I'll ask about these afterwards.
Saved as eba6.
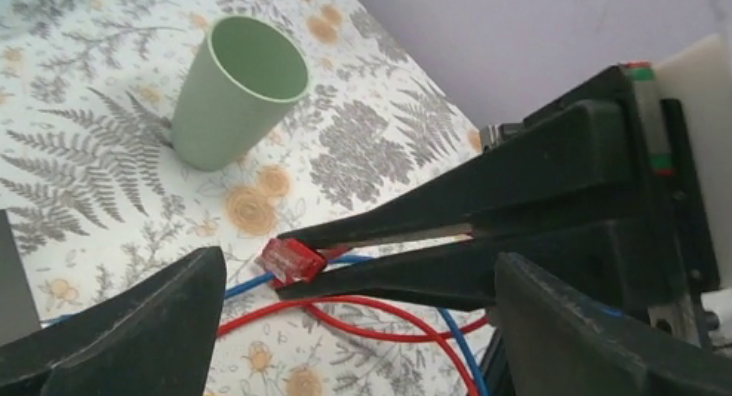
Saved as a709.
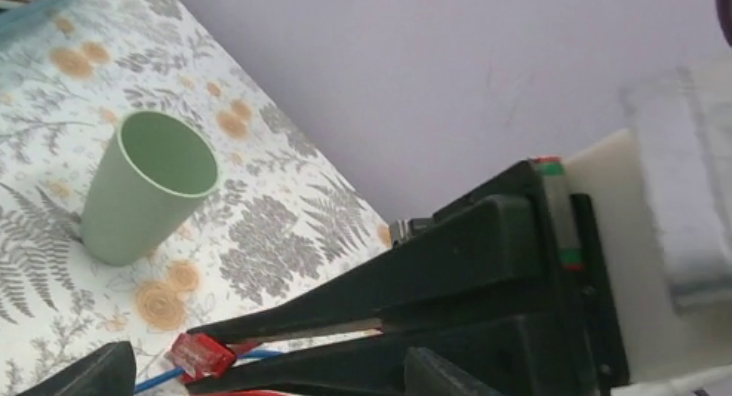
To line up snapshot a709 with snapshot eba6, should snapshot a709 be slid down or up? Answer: up
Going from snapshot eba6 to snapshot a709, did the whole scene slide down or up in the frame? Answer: down
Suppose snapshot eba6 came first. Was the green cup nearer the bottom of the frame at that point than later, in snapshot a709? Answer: no
